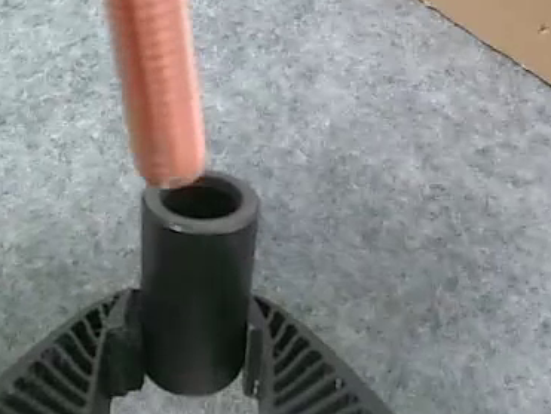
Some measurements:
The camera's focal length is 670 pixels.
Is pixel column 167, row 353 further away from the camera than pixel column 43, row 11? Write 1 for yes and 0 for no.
0
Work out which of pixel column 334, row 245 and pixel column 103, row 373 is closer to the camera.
Pixel column 103, row 373
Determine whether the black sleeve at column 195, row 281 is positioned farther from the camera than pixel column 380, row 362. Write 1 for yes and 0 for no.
0
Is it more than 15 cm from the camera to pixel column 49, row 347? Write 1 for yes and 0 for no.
0
